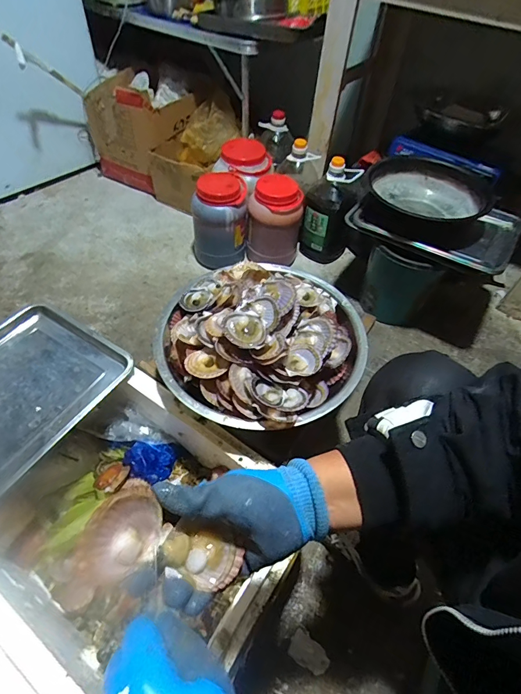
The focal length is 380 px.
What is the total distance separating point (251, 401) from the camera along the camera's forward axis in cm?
58.3

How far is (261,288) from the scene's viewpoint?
0.658 metres

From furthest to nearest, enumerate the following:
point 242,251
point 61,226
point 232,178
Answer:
point 61,226
point 242,251
point 232,178

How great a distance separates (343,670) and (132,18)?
1.972 metres

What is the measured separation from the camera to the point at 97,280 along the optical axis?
49.36 inches

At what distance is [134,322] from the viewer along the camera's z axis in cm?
115.9

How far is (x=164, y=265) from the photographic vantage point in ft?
4.292

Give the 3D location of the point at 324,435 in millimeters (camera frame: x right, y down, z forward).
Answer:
(163, 226, 967)

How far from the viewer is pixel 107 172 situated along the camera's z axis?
1.624 meters

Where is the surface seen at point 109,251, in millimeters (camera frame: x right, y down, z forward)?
(-547, -344, 1361)

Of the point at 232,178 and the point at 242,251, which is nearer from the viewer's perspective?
the point at 232,178

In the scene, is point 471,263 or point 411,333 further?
point 411,333

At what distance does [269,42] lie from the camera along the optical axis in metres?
1.313

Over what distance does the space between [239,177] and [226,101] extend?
0.543 metres

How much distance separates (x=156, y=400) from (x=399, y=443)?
1.545 ft

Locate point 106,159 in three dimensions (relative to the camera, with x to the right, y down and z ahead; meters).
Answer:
(-0.646, -0.784, 1.575)

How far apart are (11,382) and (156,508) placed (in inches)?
21.28

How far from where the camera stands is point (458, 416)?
335mm

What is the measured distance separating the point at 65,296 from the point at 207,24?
3.157 feet

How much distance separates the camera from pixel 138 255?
1348 mm

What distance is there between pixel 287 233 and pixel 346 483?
108.1 centimetres

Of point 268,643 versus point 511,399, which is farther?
point 268,643

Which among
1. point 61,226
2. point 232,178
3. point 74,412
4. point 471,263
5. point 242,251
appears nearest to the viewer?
point 74,412
